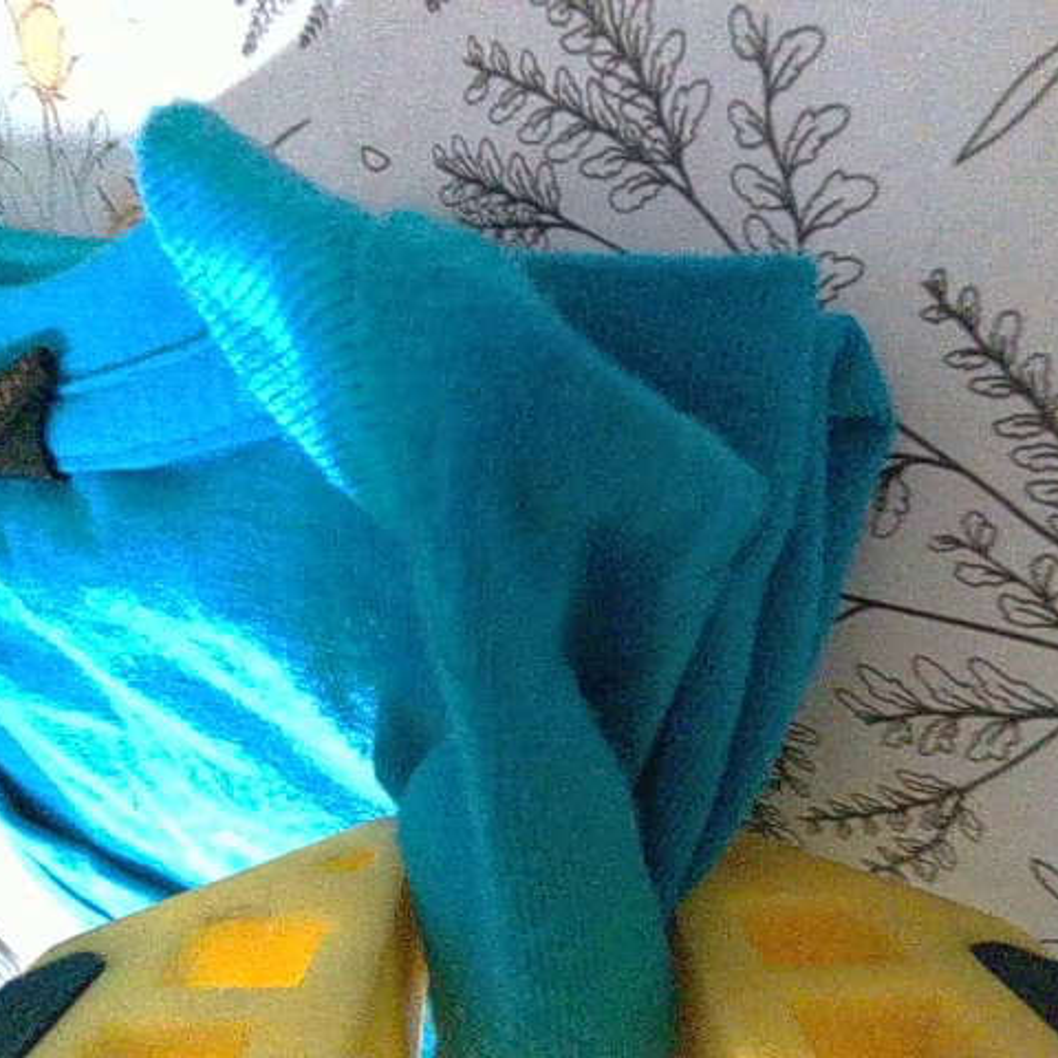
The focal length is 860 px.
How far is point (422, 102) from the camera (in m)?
0.08
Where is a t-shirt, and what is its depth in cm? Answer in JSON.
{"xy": [536, 508], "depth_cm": 6.3}
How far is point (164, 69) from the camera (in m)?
0.10
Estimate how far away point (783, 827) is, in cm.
8.9
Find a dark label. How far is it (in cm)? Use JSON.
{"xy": [9, 413], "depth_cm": 10.0}
